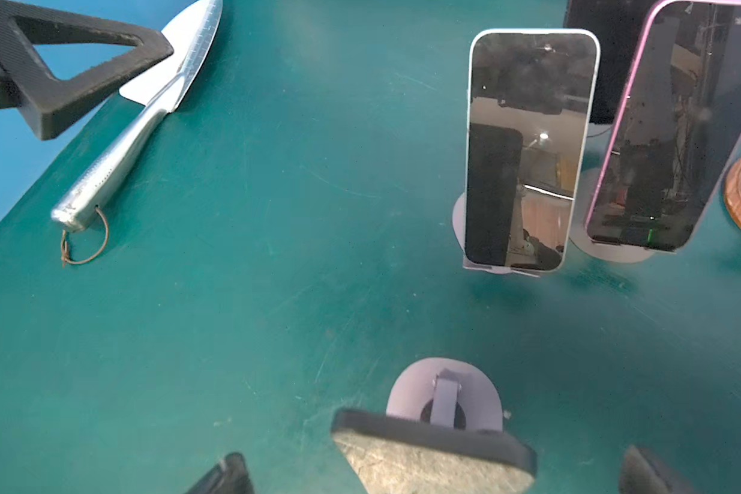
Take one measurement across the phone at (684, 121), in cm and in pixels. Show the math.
Actual span ~ 7.2 cm
Opposite edges: (623, 102), (739, 139)
Apparent span = sqrt((739 - 623)**2 + (139 - 102)**2) = 122 px
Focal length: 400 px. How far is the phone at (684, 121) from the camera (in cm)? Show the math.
Distance from the camera = focal length * actual span / apparent span = 400 * 7.2 / 122 = 23.6 cm
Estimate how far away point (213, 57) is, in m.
0.45
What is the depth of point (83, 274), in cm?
35.8
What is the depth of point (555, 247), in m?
0.28
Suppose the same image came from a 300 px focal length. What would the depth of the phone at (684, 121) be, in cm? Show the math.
Distance from the camera = focal length * actual span / apparent span = 300 * 7.2 / 122 = 17.7 cm
